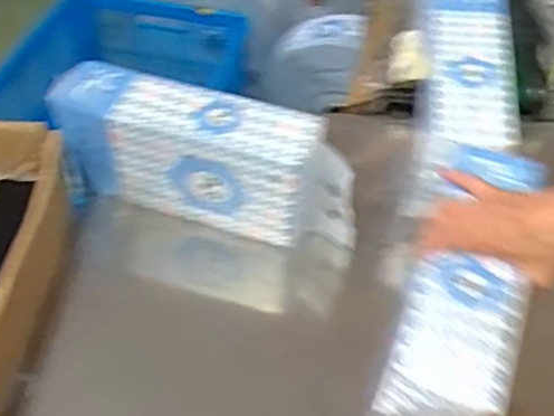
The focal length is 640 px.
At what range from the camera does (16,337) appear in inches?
29.59

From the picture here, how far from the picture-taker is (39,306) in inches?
30.42

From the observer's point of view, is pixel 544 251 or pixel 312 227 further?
pixel 312 227

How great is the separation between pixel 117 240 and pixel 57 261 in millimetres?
120

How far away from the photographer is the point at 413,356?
0.569m

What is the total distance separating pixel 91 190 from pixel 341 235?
352 millimetres

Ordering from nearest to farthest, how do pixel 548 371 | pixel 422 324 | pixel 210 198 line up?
pixel 422 324 → pixel 210 198 → pixel 548 371

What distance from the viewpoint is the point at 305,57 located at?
72.60 inches

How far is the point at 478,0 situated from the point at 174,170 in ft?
1.668

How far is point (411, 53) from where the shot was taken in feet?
3.277

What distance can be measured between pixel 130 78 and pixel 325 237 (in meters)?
0.327

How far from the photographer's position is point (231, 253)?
34.93 inches

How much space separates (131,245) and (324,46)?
1.112 meters

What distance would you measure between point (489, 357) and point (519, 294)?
0.083 metres

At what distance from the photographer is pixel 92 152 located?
2.732ft

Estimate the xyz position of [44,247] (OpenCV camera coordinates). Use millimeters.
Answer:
(-277, 47, 750)

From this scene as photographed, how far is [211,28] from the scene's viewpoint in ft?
5.944

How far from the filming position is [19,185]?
81.6cm

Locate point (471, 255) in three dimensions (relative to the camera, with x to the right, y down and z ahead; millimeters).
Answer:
(195, 48, 645)

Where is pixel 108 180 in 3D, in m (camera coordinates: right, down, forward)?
(-0.228, -0.037, 0.856)

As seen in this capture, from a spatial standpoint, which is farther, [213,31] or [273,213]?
[213,31]

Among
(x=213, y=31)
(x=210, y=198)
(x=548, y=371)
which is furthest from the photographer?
(x=213, y=31)

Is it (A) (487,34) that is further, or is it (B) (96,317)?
(A) (487,34)
